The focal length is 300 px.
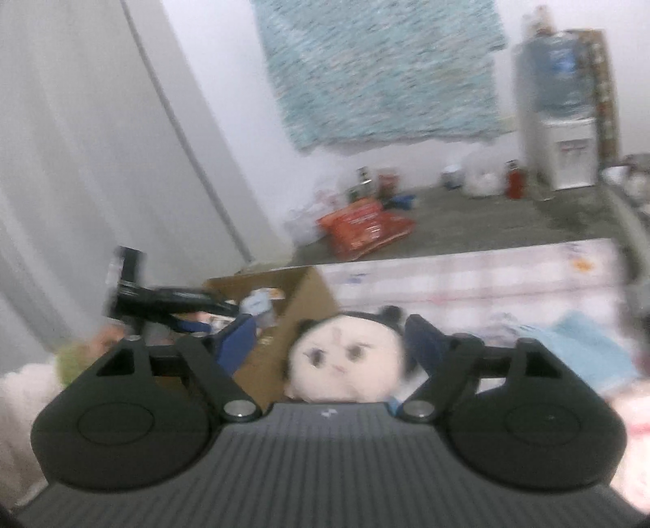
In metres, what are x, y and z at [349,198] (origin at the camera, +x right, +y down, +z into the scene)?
(0.138, -0.351, 1.829)

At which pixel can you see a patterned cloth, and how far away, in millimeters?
(382, 73), 1361 millimeters

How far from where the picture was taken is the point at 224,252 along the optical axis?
5.383 feet

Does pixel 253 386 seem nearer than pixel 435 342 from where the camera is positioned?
No

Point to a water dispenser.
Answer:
(564,134)

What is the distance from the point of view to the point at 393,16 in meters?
1.143

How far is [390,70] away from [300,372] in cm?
151.8

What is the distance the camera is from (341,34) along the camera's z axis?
126.5cm

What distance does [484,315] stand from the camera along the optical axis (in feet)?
1.381

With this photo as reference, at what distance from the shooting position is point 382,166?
171.1cm

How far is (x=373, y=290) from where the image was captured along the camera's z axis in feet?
1.870

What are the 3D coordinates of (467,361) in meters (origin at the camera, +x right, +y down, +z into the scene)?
(0.042, 0.032, 0.081)

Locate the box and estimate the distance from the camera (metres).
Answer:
(300, 300), 0.501 metres

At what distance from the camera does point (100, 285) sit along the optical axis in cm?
102.8

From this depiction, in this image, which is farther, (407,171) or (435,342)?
(407,171)

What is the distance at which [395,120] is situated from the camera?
59.41 inches

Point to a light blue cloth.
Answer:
(585, 345)

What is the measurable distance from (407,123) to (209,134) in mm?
1081

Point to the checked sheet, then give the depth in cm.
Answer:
(487, 280), 46.4 cm

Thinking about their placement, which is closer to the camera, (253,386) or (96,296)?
(253,386)

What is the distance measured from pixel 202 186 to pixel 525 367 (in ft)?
5.465

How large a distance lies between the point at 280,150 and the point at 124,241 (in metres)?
1.057
